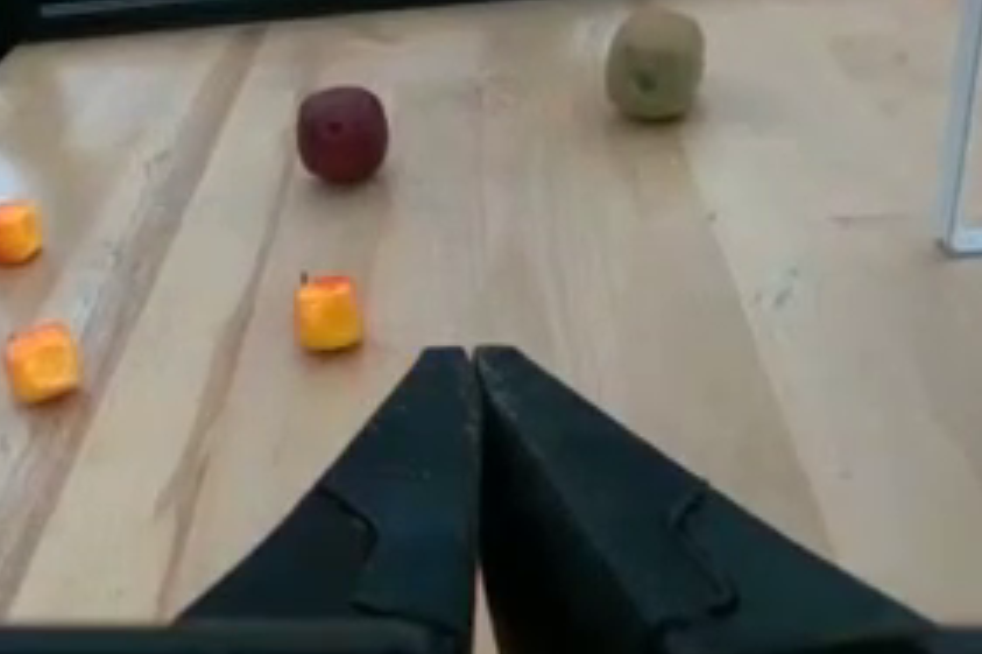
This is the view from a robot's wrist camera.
If the wrist turned the camera away from the dark red ball near x=337, y=120, would it be turning left or right?
A. right B. left
A.
Which way could the brown-green oval fruit near x=655, y=57 slide in the image and risk hitting the dark red ball near x=337, y=120, right or left?
A. right B. left
B.
